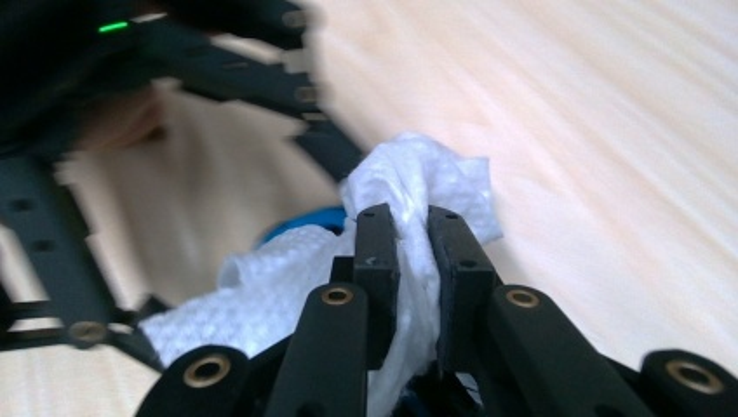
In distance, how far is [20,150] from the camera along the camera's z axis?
0.087 meters

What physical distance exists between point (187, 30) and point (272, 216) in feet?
0.251

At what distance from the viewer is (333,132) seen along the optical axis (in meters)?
0.125

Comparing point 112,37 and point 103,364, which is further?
point 103,364

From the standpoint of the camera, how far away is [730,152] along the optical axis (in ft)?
0.497

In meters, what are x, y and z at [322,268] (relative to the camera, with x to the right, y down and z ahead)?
(-0.011, 0.015, 0.095)

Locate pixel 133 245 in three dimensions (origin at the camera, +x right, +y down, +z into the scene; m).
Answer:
(-0.098, 0.016, 0.156)

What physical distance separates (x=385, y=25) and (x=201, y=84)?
0.421 ft

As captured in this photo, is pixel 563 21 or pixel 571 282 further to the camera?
pixel 563 21

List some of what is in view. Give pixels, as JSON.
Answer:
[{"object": "blue toy", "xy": [305, 221]}]

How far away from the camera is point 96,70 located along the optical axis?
92 millimetres

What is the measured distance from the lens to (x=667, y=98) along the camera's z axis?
0.543 ft

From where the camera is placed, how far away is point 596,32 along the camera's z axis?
18.6cm

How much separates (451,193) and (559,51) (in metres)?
0.129

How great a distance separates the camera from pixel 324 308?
2.51 inches

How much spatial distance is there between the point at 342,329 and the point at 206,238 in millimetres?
115

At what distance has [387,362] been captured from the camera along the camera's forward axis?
7.8 centimetres

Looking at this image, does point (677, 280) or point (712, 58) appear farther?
point (712, 58)
